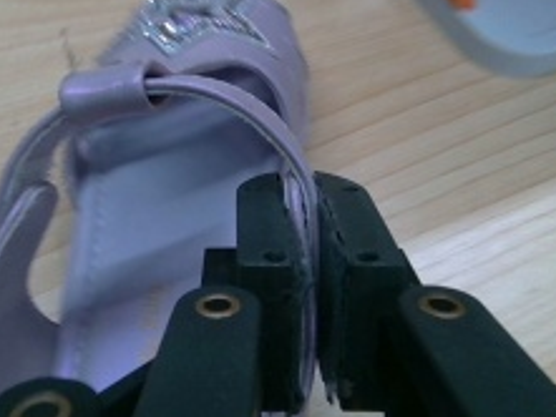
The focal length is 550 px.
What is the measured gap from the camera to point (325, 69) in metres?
0.204

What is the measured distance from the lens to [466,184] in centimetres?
18.4

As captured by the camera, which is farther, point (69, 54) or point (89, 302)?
point (69, 54)

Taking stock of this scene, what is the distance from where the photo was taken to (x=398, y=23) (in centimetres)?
21.8

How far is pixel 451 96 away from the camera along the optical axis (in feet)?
0.660

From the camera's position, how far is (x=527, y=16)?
0.686 ft

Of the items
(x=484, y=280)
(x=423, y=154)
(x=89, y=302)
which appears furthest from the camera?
(x=423, y=154)

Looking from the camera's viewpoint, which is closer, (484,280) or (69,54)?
(484,280)

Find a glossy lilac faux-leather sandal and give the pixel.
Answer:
(137, 227)

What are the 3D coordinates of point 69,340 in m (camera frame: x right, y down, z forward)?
(-0.052, 0.033, 0.134)

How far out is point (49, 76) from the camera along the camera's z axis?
19.6 centimetres

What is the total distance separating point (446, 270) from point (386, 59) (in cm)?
8.6

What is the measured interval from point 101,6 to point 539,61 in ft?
0.555

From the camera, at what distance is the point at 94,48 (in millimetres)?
204

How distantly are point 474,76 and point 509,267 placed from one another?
0.076m

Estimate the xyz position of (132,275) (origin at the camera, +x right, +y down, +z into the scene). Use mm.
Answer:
(-39, 18, 145)

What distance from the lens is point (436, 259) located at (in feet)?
0.557
